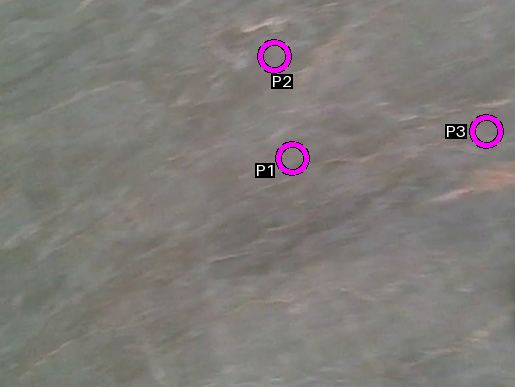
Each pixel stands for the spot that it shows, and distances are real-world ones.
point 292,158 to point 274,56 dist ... 0.053 metres
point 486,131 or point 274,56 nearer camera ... point 486,131
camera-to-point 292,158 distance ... 0.226 metres
